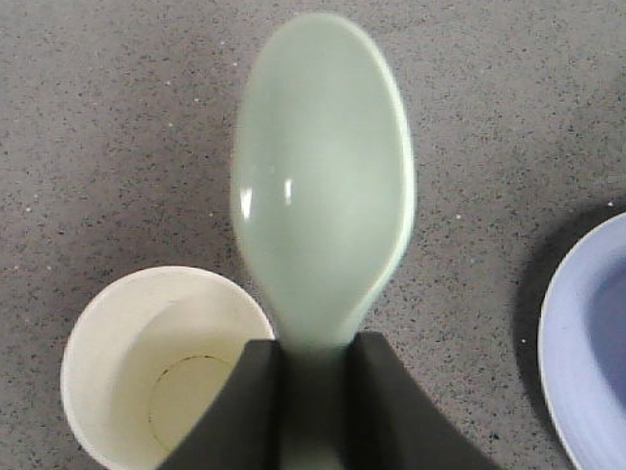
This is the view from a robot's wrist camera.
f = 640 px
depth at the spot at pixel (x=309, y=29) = 0.128 m
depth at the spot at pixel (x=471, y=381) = 0.399 m
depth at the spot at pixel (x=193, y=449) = 0.081 m
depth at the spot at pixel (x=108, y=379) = 0.305 m
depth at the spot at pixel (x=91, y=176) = 0.439 m
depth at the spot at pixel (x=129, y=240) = 0.423 m
